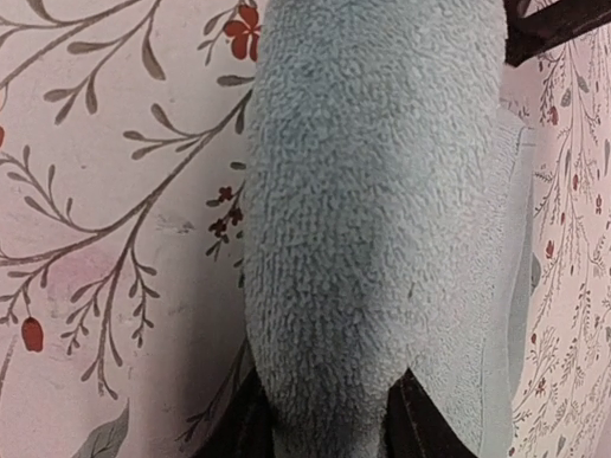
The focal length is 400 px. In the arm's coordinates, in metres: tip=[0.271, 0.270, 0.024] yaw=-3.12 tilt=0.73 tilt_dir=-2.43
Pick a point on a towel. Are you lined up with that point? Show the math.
Towel: at (378, 131)
Going straight down, the gripper lands at: (292, 355)
Gap right in the image ≈ -0.003 m
Gap up in the image ≈ 0.060 m
Image right, in the arm's axes = (cos(yaw), sin(yaw)) = (cos(-3.12), sin(-3.12)) = (-1.000, -0.022)
Image up, in the arm's axes = (-sin(yaw), cos(yaw)) = (0.022, -1.000)
Move = gap right × image right + gap up × image up = -0.003 × (-1.000, -0.022) + 0.060 × (0.022, -1.000) = (0.004, -0.060) m
New position = tip + move = (0.271, 0.270) + (0.004, -0.060) = (0.275, 0.210) m
Length of the move = √(0.004² + (-0.060)²) = 0.060 m
Lined up (within 0.02 m)? 0.060 ≥ 0.02, so no
